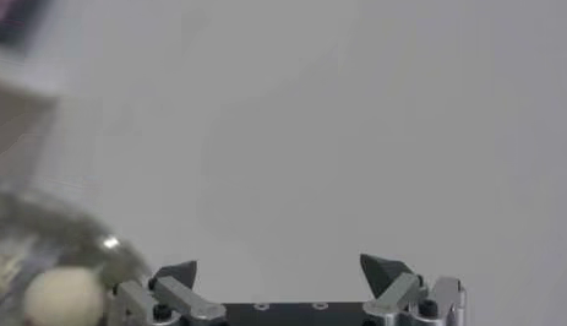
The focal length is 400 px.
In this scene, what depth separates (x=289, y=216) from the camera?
1.972ft

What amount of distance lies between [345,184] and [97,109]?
22.47 inches

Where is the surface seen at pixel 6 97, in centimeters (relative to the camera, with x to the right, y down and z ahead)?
(-70.7, -16.7, 99.1)

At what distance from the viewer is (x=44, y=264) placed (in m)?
0.423

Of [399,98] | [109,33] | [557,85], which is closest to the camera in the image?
[557,85]

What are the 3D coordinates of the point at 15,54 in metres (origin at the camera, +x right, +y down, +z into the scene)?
(-0.687, -0.277, 0.997)

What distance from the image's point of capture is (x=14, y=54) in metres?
0.991

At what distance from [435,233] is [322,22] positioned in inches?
14.26

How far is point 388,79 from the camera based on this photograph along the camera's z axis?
0.575 m

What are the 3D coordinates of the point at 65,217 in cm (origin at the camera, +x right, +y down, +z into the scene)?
(-25.1, 6.3, 44.9)

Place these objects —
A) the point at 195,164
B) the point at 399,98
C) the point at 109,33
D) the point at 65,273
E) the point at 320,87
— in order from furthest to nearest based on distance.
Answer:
the point at 109,33 > the point at 195,164 > the point at 320,87 > the point at 399,98 > the point at 65,273

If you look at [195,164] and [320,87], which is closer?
[320,87]

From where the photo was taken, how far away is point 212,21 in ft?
2.478

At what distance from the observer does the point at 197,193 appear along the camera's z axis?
2.244 ft

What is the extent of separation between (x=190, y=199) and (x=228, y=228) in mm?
95

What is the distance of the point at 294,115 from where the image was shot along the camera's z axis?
63.4 centimetres

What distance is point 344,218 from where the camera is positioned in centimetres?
56.1

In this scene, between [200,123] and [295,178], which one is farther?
[200,123]

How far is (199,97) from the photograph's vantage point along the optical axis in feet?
2.389

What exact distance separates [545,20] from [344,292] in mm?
414

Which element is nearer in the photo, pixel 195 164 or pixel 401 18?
pixel 401 18

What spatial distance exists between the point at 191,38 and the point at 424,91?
0.447 m

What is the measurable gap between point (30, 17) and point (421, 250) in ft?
3.575
